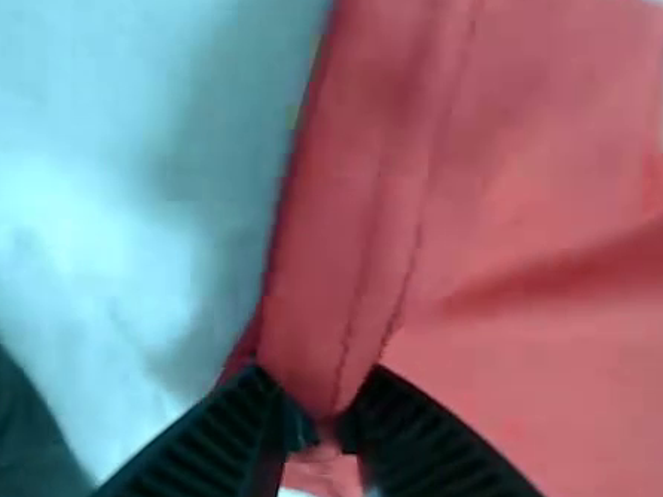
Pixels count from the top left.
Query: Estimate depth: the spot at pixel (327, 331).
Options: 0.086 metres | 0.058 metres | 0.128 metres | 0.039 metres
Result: 0.128 metres
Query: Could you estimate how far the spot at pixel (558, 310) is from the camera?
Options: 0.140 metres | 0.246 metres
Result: 0.140 metres
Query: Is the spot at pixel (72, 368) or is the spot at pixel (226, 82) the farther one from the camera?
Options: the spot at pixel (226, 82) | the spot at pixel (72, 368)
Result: the spot at pixel (72, 368)
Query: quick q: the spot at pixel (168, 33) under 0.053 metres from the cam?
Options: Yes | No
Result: No
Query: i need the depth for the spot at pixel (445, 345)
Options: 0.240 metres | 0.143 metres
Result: 0.143 metres
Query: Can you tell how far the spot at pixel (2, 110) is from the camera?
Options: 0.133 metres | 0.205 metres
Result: 0.133 metres
